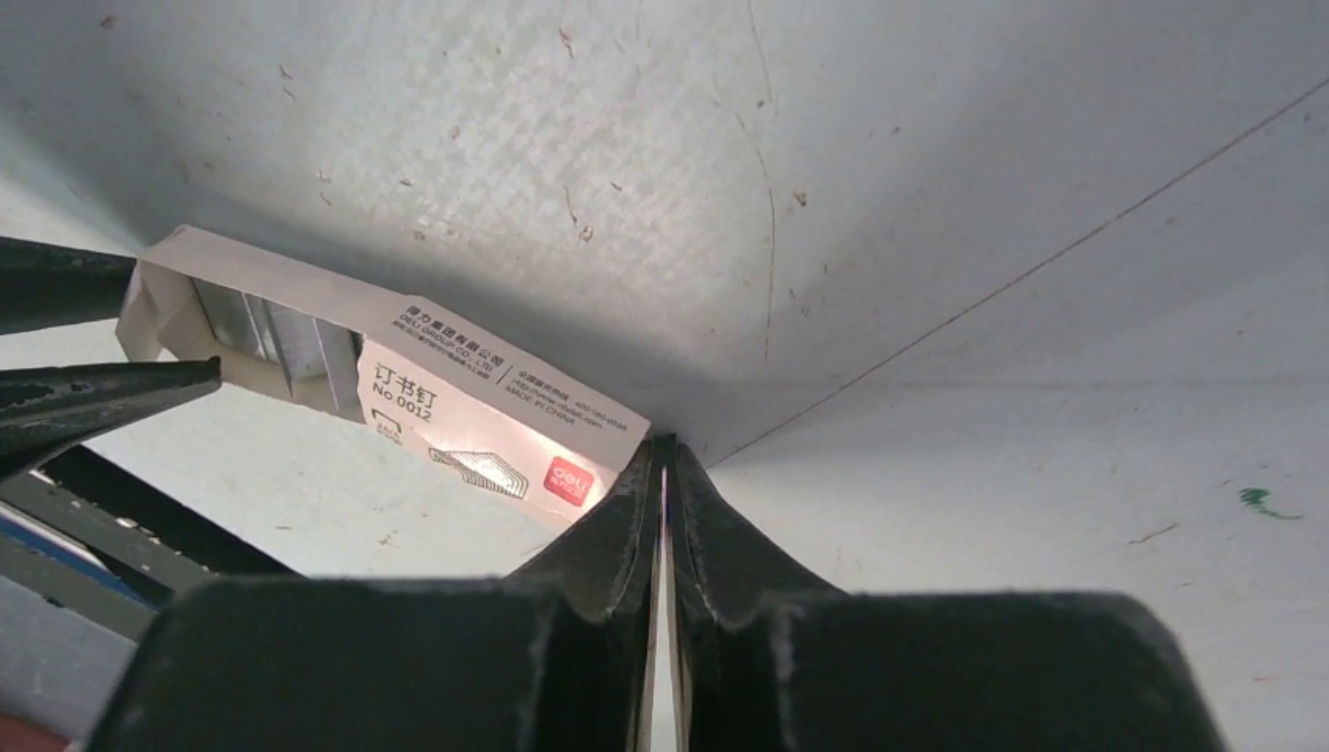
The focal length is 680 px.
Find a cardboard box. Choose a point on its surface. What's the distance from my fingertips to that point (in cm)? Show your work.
Where the fingertips would meet: pixel (662, 453), depth ≈ 14.9 cm
Cardboard box: pixel (329, 343), depth ≈ 13.3 cm
Ahead = object depth − fingertip depth = 13.3 − 14.9 = -1.6 cm
Right of the fingertips ≈ -6.6 cm
Down from the fingertips ≈ -2.3 cm
Total distance = √(ahead² + right² + down²) = √((-1.6)² + (-6.6)² + (-2.3)²) = 7.2 cm
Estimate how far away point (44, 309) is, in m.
0.130
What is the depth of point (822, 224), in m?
0.107
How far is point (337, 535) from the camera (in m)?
0.214
